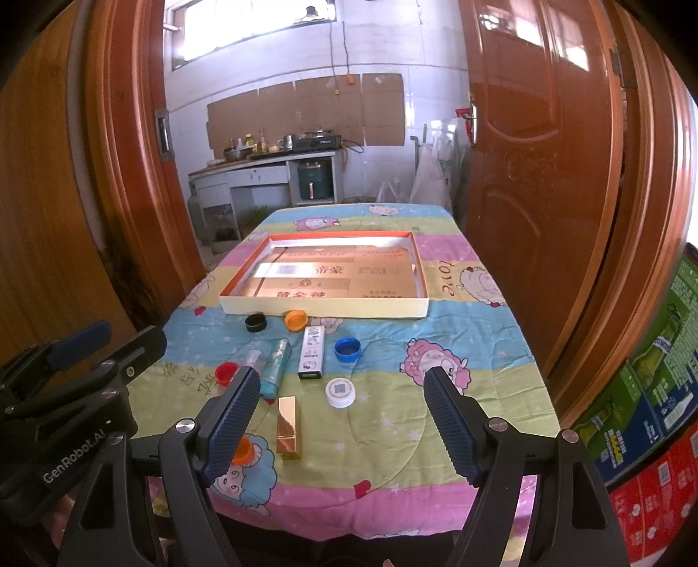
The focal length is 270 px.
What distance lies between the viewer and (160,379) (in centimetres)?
28.2

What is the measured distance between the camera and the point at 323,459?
0.21m

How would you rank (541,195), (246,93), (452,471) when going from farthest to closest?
(246,93)
(541,195)
(452,471)

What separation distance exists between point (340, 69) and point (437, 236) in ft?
6.69

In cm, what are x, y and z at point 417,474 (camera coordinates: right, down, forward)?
(6.2, 14.9, 18.8)

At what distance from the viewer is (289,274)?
1.503ft

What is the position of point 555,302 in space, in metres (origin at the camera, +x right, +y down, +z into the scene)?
(0.529, 0.007, 0.525)

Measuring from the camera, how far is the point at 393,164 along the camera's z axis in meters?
2.03

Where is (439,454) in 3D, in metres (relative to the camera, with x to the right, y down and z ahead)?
(0.084, 0.138, 0.200)

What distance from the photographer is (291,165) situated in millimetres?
1723

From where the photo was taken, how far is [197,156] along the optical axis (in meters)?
2.15

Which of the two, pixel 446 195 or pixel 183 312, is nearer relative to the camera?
pixel 183 312

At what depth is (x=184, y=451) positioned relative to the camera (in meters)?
0.06

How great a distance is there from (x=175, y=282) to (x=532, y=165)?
2.986 feet

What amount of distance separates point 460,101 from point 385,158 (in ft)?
2.84

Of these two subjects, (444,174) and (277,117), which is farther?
(277,117)

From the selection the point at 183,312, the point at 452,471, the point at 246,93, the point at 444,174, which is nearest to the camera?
the point at 452,471

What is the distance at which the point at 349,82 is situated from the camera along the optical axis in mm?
1682

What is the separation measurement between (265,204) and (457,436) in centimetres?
236.5

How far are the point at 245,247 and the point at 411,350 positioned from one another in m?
0.46

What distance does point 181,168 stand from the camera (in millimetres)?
2219

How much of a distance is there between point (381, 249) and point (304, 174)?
1.58 metres

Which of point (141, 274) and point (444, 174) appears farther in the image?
point (444, 174)
